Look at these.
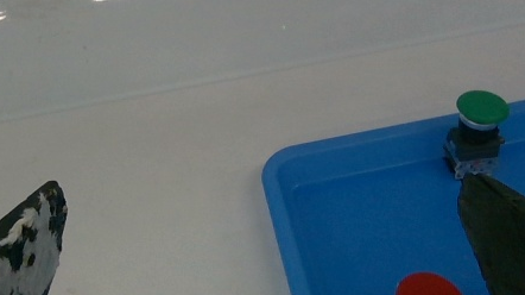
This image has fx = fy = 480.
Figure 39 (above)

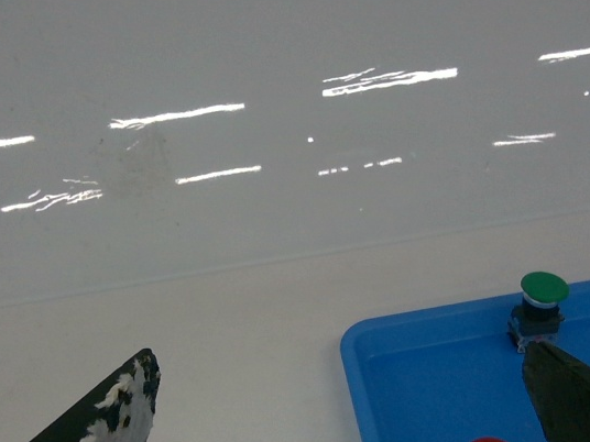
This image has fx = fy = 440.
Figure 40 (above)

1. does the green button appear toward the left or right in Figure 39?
right
